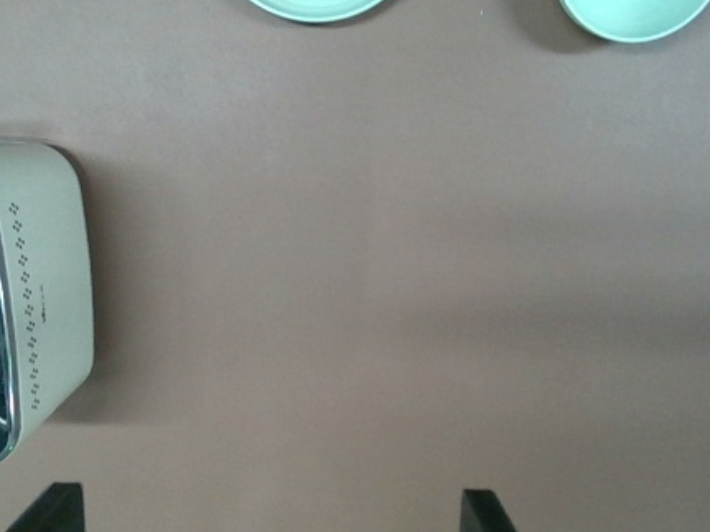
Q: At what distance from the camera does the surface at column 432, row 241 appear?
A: 620 mm
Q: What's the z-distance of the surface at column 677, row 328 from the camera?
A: 644 mm
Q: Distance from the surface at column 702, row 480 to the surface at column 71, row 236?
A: 675 mm
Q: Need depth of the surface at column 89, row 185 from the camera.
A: 600 mm
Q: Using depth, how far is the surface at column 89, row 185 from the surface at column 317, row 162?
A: 220 mm
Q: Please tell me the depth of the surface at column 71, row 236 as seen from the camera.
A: 560 mm
